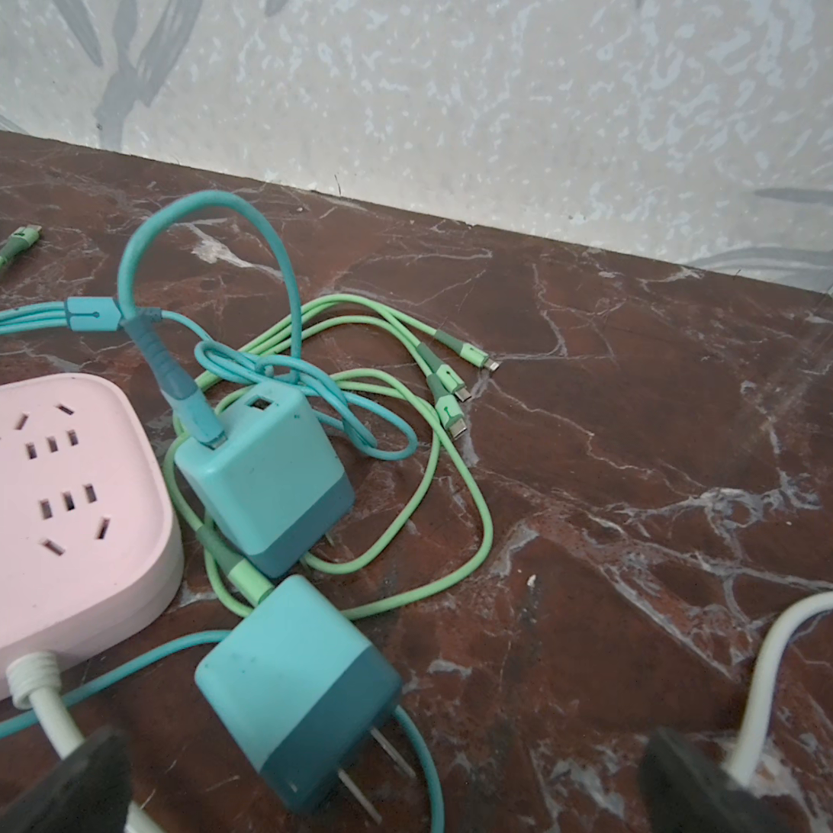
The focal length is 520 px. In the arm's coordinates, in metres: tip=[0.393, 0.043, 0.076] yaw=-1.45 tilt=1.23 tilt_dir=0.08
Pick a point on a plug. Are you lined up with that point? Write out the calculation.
Plug: pixel (298, 681)
Spot straight below the gripper: (346, 830)
Error right in the picture ≈ -0.016 m
Error up in the picture ≈ 0.026 m
Picture right, in the arm's axes = (cos(yaw), sin(yaw)) = (cos(-1.45), sin(-1.45)) = (0.121, -0.993)
Picture up, in the arm's axes = (-sin(yaw), cos(yaw)) = (0.993, 0.121)
Move = error right * picture right + error up * picture up = -0.016 * (0.121, -0.993) + 0.026 * (0.993, 0.121) = (0.024, 0.019) m
Target = tip + move = (0.393, 0.043) + (0.024, 0.019) = (0.417, 0.062) m
Distance to move = sqrt(0.024^2 + 0.019^2) = 0.031 m
Lined up (within 0.02 m)? 0.031 >= 0.02, so no
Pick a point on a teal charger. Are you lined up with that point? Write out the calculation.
Teal charger: pixel (272, 487)
Spot straight below the gripper: (346, 830)
Error right in the picture ≈ -0.029 m
Error up in the picture ≈ 0.074 m
Picture right, in the arm's axes = (cos(yaw), sin(yaw)) = (cos(-1.45), sin(-1.45)) = (0.121, -0.993)
Picture up, in the arm's axes = (-sin(yaw), cos(yaw)) = (0.993, 0.121)
Move = error right * picture right + error up * picture up = -0.029 * (0.121, -0.993) + 0.074 * (0.993, 0.121) = (0.070, 0.038) m
Target = tip + move = (0.393, 0.043) + (0.070, 0.038) = (0.463, 0.081) m
Distance to move = sqrt(0.070^2 + 0.038^2) = 0.080 m
Lined up (within 0.02 m)? 0.080 >= 0.02, so no
